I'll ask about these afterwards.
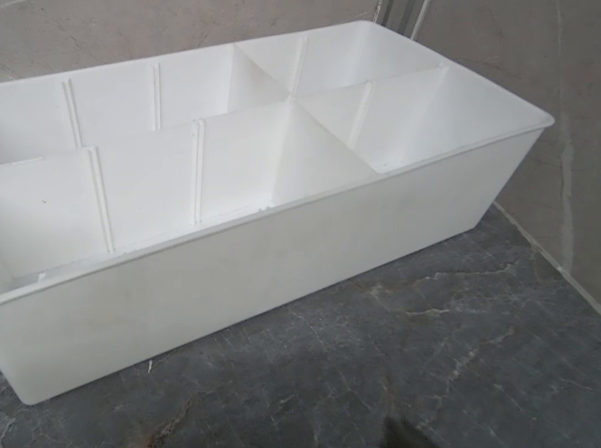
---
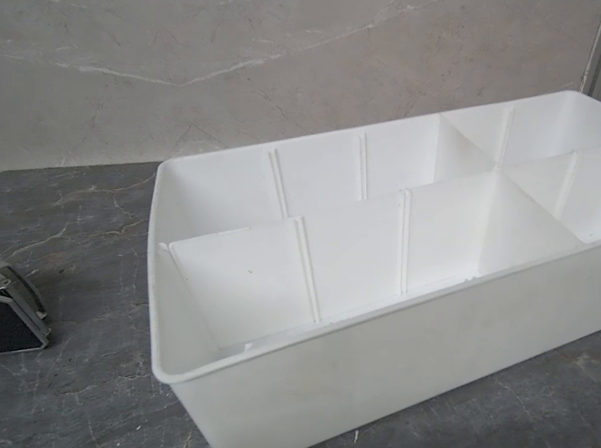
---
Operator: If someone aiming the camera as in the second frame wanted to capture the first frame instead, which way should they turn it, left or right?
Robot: Right
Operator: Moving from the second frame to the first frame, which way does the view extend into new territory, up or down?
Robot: Down
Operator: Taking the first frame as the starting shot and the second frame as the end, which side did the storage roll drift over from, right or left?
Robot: Left
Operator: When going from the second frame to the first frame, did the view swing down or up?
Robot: Down
